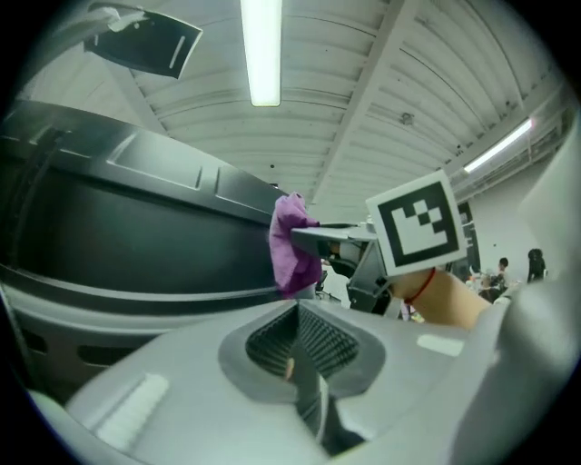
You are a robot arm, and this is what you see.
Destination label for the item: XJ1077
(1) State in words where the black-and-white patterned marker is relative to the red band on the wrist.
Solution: The black-and-white marker is just above the red band on the wrist.
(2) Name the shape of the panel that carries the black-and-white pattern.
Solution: square
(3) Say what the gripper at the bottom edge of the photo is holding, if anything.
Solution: nothing visible
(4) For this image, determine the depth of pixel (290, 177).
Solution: 85.1 inches
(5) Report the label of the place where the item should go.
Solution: The item should go to the place labelled XJ1077.
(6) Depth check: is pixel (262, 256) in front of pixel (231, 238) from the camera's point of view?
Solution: No
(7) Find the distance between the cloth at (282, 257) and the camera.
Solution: 7.8 inches
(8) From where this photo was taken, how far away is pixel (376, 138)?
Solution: 51.9 inches
